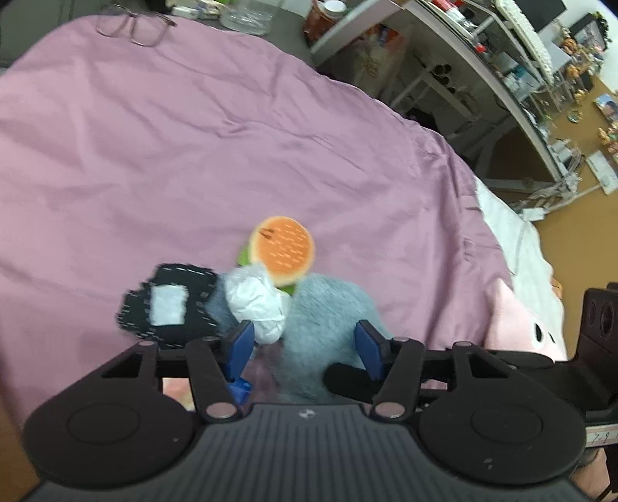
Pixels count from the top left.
- Which one's nearer, the spot at x=144, y=283 or the spot at x=341, y=476?
- The spot at x=341, y=476.
- Is the distance from the camera to the spot at x=522, y=161 greater than the distance to the spot at x=539, y=252?
- Yes.
- From the viewpoint of this shot, is the spot at x=441, y=212 under 19 cm away?
- No.
- How far away does the spot at x=532, y=255 sit from the point where this was shot?
- ~67.4 cm.
- Range to the spot at x=338, y=146?
- ~34.6 cm.
- Give me the direct distance from the spot at x=341, y=476 to the spot at x=144, y=283.
- ~16.5 cm.
